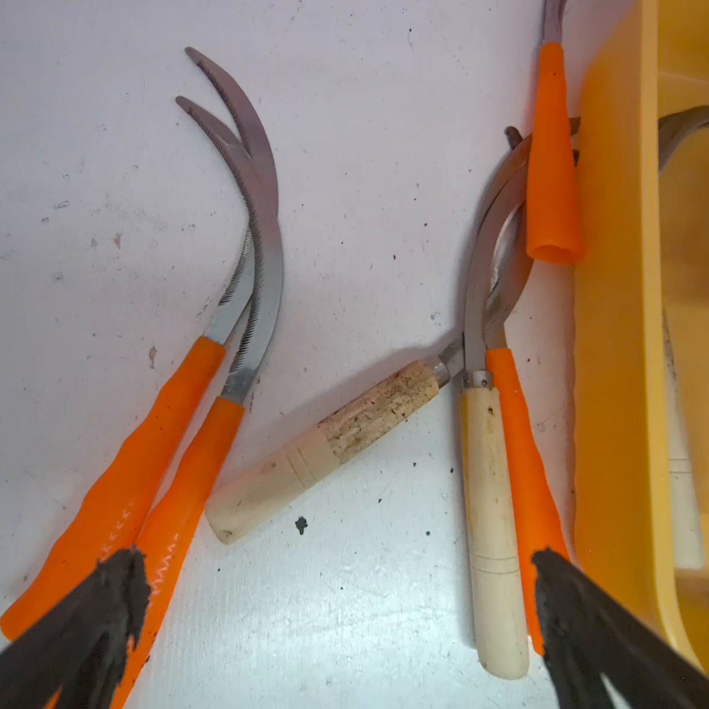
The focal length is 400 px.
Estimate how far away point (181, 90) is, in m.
0.234
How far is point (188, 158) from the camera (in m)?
0.228
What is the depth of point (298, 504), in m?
0.205
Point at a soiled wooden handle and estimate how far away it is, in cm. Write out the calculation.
Pixel: (263, 491)
Opposite edges: (210, 526), (433, 373)
Apparent size = √((433 - 210)² + (526 - 373)²) = 270 px
Actual size ≈ 12.7 cm
Distance = focal length × actual size / apparent size = 400 × 12.7 / 270 = 18.8 cm
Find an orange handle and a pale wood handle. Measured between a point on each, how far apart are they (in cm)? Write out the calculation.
Orange handle: pixel (105, 525), depth ≈ 17.9 cm
Pale wood handle: pixel (491, 530), depth ≈ 19.3 cm
Offset across the image ≈ 18.0 cm
Depth offset = 19.3 - 17.9 = 1.4 cm
Total distance = √(offset across the image² + depth offset²) = √(18.0² + 1.4²) = 18.1 cm
